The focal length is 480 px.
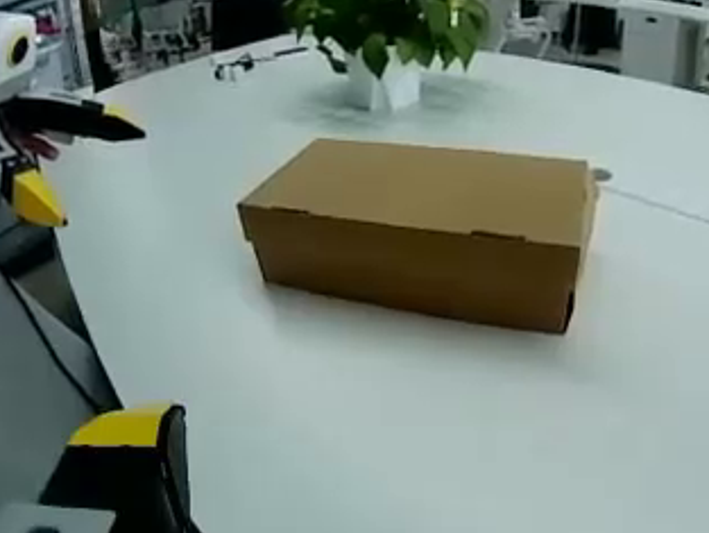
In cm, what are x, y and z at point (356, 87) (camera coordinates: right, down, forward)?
(-0.4, -34.3, 88.0)

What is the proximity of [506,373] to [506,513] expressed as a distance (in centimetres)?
11.9

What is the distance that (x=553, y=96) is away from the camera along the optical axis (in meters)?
0.852

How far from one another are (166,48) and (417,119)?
5412 millimetres

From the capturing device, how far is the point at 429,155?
0.459 metres

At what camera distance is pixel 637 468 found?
0.827ft

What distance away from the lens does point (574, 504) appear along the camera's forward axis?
24.7cm

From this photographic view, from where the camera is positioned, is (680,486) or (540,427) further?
(540,427)

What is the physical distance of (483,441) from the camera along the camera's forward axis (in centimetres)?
30.1

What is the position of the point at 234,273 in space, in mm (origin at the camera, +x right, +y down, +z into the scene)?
(-130, 10, 504)

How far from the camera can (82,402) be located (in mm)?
362

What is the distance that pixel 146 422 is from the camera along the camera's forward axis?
0.104m

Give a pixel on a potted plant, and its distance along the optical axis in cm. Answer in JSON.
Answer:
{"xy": [390, 21], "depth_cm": 73.4}

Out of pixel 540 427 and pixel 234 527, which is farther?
pixel 540 427

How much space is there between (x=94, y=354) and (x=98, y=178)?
50.1 centimetres

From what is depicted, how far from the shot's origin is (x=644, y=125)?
0.692 m

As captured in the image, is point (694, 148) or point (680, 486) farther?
point (694, 148)

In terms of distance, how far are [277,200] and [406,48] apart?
1.506ft
